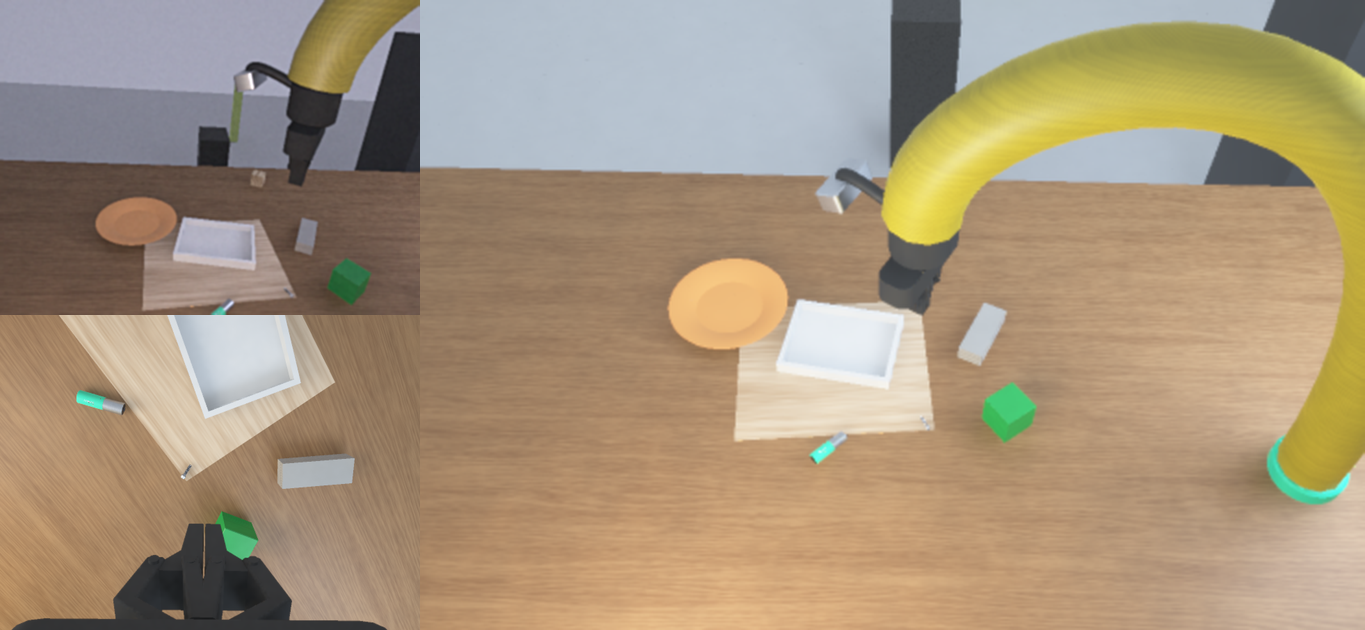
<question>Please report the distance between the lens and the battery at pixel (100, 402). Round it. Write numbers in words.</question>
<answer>Twelve inches</answer>
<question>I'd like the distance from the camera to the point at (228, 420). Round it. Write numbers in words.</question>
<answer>Thirteen inches</answer>
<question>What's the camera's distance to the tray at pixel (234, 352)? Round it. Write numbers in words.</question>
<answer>Twelve inches</answer>
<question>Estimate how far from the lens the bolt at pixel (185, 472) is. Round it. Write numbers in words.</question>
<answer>Thirteen inches</answer>
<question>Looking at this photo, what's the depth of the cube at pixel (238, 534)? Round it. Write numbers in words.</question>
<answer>Thirteen inches</answer>
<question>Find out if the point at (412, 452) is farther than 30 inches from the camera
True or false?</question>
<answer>False</answer>
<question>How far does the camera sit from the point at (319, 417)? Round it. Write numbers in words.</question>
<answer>Thirteen inches</answer>
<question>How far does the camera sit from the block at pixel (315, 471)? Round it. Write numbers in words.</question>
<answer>Thirteen inches</answer>
